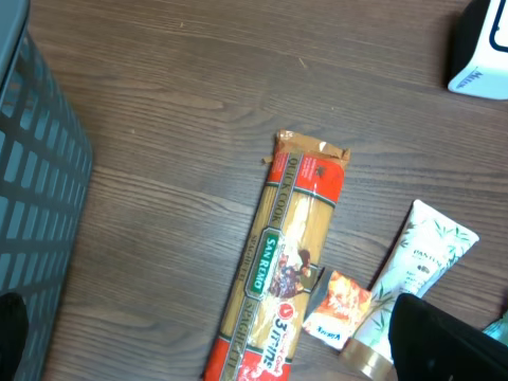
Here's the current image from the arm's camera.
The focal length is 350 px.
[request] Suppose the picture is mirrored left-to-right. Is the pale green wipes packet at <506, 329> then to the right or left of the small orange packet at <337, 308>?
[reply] Left.
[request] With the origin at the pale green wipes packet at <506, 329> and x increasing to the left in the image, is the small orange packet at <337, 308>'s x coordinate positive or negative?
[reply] Positive.
